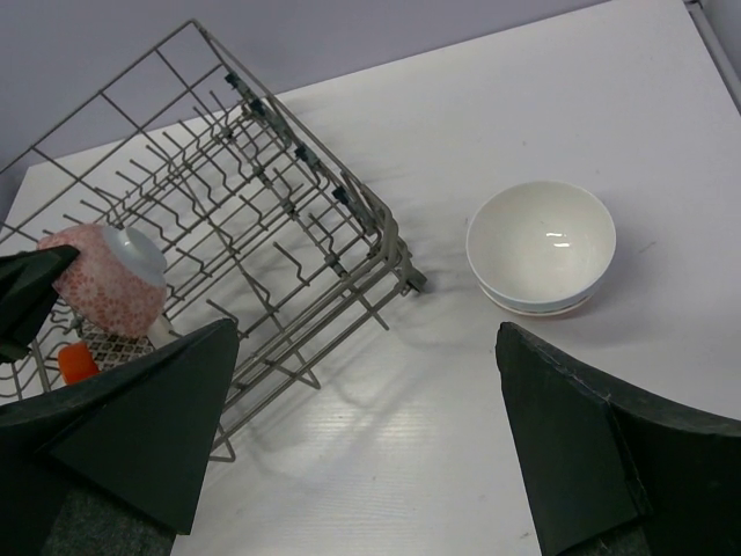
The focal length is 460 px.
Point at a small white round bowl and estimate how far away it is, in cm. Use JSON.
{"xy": [541, 238], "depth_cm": 43.4}
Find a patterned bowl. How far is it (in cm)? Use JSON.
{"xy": [114, 284], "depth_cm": 35.9}
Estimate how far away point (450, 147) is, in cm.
55.8
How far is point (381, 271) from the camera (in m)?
0.353
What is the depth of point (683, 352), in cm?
38.6
